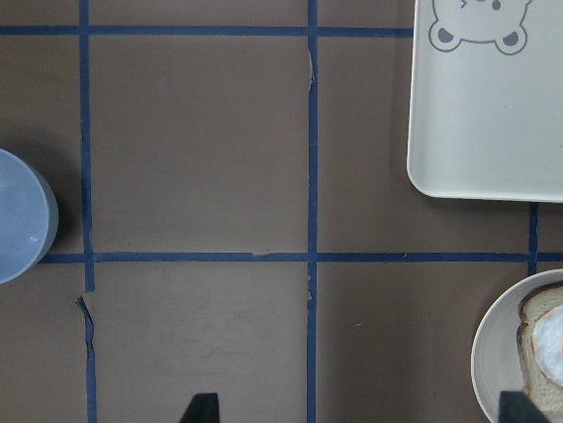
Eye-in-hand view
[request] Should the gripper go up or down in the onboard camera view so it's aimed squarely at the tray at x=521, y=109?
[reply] up
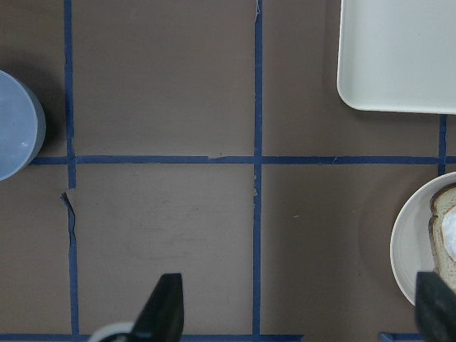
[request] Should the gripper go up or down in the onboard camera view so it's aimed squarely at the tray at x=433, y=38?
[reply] up
